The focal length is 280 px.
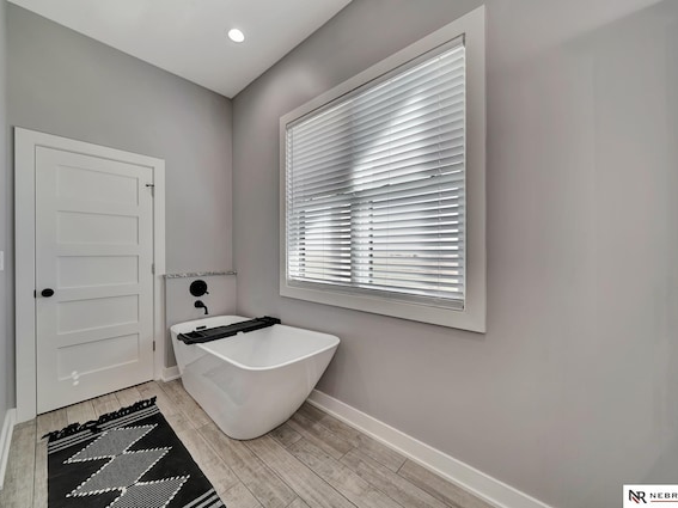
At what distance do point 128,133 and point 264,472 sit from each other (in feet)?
9.33

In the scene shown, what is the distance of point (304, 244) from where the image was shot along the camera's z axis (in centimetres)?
233

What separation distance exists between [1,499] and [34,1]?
308 centimetres

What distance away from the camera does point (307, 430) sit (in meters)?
1.89

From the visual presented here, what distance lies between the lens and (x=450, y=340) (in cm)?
152

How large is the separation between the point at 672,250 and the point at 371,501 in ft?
5.32

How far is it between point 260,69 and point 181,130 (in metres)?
0.98

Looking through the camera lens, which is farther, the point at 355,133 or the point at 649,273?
the point at 355,133

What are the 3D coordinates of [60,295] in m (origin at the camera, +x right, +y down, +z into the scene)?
(-2.16, 0.32, 2.07)

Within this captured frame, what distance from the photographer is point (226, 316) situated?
9.35 ft

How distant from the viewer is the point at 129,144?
94.7 inches

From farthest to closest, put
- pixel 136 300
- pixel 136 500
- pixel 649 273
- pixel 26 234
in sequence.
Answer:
pixel 136 300, pixel 26 234, pixel 136 500, pixel 649 273

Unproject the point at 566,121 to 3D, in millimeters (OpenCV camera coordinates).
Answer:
(954, -559, 1212)

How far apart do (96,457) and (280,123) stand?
8.81 ft

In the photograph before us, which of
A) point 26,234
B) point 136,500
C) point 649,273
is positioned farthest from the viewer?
point 26,234

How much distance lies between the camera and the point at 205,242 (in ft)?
9.49

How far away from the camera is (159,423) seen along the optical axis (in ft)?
6.29

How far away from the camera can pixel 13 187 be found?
1.88 meters

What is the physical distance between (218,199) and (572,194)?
9.65ft

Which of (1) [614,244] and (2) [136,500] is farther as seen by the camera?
(2) [136,500]

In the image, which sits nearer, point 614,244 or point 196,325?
point 614,244

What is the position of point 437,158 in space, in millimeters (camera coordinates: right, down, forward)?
(538, -528, 1561)

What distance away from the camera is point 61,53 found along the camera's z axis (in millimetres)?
2082
